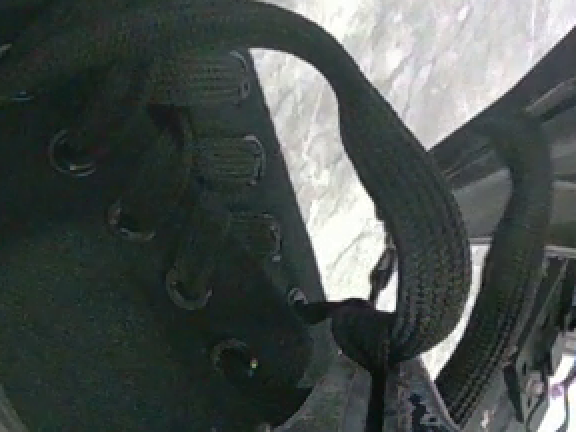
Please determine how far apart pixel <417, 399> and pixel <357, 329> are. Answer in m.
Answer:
0.031 m
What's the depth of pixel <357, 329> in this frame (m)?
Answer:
0.140 m
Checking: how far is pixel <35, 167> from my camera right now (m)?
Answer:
0.153 m
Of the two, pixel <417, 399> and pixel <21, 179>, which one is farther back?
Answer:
Pixel <21, 179>
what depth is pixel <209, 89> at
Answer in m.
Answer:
0.160 m
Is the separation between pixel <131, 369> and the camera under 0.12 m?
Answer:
No
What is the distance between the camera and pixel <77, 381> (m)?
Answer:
0.174 m
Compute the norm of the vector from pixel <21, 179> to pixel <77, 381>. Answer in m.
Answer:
0.044 m
